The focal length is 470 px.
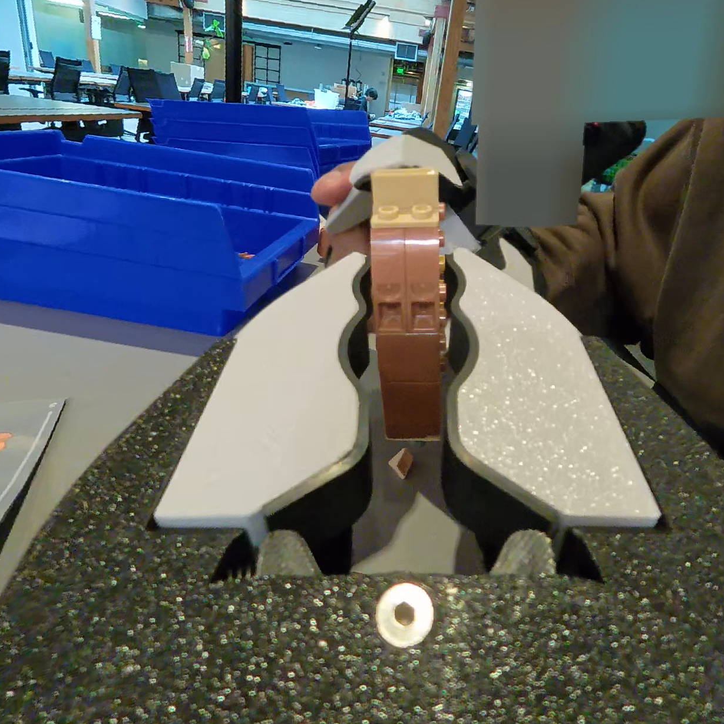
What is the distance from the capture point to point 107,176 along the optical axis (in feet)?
1.699

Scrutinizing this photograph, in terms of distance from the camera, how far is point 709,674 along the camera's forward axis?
1.87 inches

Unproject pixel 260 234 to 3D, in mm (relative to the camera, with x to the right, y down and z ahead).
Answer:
(-108, -144, 514)

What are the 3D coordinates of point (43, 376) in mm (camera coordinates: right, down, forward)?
(-185, 4, 305)

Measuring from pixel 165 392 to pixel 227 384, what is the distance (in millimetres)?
10

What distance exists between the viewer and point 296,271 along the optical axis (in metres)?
0.501

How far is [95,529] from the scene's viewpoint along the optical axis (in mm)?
70

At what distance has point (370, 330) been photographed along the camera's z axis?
34.6 centimetres

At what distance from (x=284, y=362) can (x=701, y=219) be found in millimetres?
326

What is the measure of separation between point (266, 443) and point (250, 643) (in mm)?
29

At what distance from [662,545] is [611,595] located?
0.52 inches

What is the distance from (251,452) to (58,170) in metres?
0.581

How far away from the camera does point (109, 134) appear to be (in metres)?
2.757

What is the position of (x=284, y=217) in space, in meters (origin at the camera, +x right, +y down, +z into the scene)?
(-0.080, -0.159, 0.499)

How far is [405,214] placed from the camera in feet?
0.350

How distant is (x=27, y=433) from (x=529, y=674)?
27.5 centimetres

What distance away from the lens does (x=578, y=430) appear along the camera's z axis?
7.4 cm

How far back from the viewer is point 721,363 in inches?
11.02
